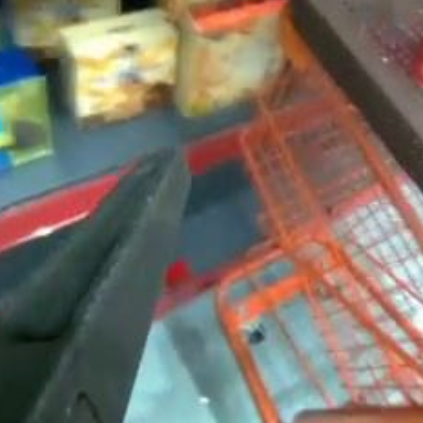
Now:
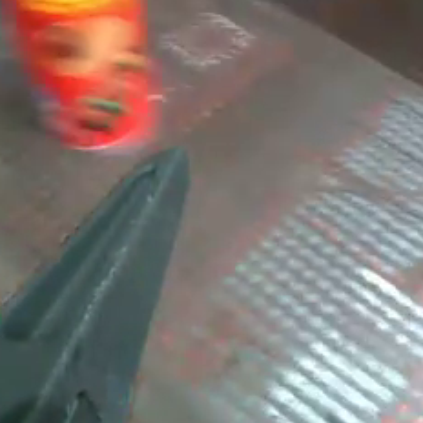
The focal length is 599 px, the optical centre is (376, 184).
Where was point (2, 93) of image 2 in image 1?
[386, 35]
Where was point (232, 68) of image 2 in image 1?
out of view
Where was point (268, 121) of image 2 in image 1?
out of view
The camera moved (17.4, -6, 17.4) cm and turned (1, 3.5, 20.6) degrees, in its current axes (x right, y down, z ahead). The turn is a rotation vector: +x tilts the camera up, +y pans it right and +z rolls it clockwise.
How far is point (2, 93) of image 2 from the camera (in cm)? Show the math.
Same point in image 1: (386, 35)
Lens distortion: small
With the camera's turn undone = (386, 35) rotated by (-1, -3.5, -20.6) degrees = (299, 58)
Parallax in x = 299 - 2 = 297 px
Pixels from centre = 299 - 376 = -77 px
Depth = (focal length * move right - pixels from centre * move ahead) / parallax = (599 * 17.4 - (-77) * 17.4) / 297 = (10422.6 - (-1339.8)) / 297 = 11762.4 / 297 = 39.6 cm
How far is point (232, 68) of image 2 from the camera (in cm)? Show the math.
Same point in image 1: out of view, so can't triangulate
Estimated depth ≈ 44.7 cm
